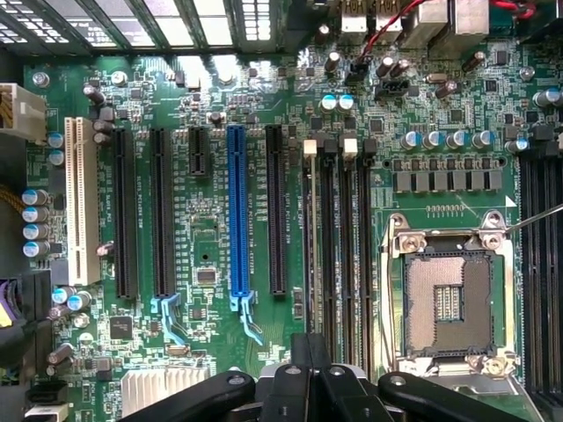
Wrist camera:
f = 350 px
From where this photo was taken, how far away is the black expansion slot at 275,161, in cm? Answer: 18.5
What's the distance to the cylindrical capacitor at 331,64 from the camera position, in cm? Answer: 18.6
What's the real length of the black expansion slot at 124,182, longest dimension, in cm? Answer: 8.9
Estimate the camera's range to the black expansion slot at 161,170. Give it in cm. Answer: 18.4
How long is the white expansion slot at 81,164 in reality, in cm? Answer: 8.5
